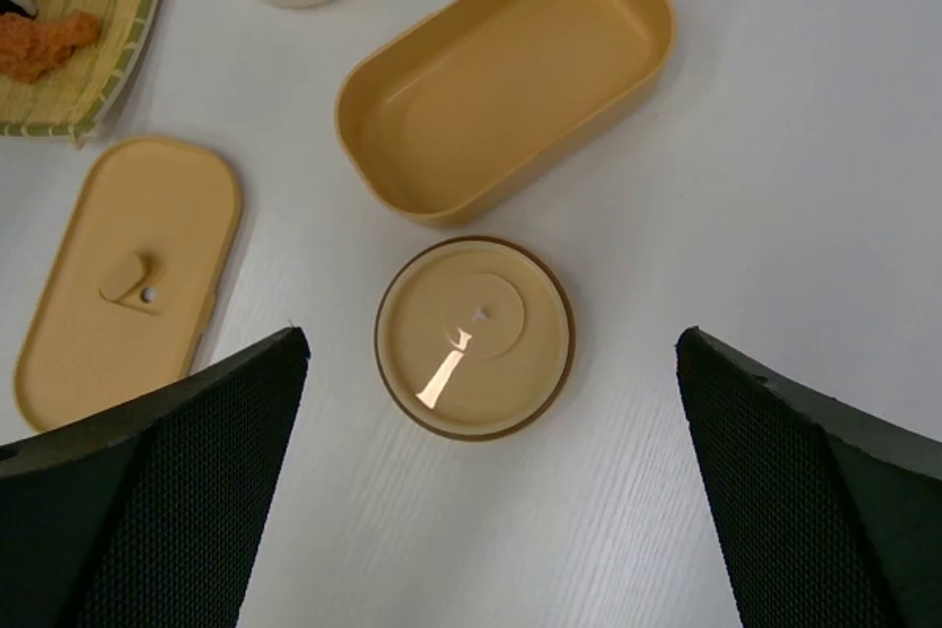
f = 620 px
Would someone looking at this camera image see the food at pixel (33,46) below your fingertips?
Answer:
no
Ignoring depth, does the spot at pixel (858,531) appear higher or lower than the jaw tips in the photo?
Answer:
lower
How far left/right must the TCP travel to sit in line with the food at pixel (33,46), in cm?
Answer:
left: 28.4
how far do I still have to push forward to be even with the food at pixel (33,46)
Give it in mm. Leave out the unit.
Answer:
259
